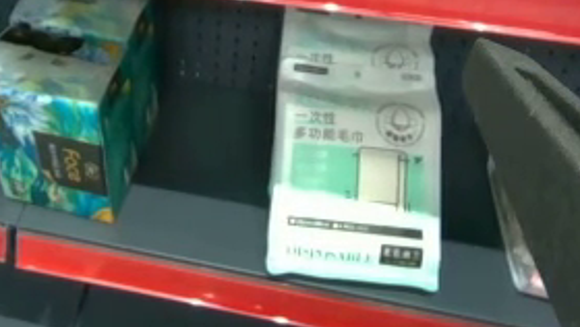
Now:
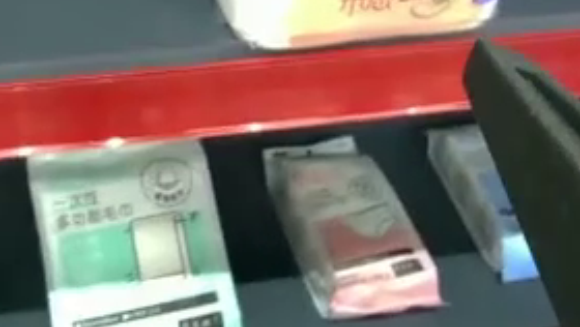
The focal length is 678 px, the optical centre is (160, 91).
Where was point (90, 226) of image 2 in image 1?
[322, 142]
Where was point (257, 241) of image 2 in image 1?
[470, 201]
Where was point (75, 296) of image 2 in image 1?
[296, 195]
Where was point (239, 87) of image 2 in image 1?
out of view
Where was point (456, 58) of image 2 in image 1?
out of view
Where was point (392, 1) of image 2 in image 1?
out of view
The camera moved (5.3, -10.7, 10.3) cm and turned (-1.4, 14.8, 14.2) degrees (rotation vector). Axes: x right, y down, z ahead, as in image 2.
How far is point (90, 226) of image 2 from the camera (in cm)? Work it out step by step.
In image 1: (322, 142)
Lens distortion: small
Corrected for the turn = (322, 142) rotated by (1.4, -14.8, -14.2) degrees = (151, 105)
Shift in y = 105 − 226 = -121 px
Pixels from centre = 105 − 91 = 14 px
Depth = (focal length × move down − pixels from centre × move ahead) ÷ shift = (678 × (-10.7) − 14 × 10.3) ÷ (-121) = (-7254.6 − 144.2) ÷ (-121) = -7398.8 ÷ (-121) = 61.1 cm
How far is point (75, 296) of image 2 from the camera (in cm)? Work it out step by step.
In image 1: (296, 195)
Lens distortion: small
Corrected for the turn = (296, 195) rotated by (1.4, -14.8, -14.2) degrees = (139, 162)
Shift in y = 162 − 296 = -134 px
Pixels from centre = 162 − 91 = 71 px
Depth = (focal length × move down − pixels from centre × move ahead) ÷ shift = (678 × (-10.7) − 71 × 10.3) ÷ (-134) = (-7254.6 − 731.3) ÷ (-134) = -7985.9 ÷ (-134) = 59.6 cm
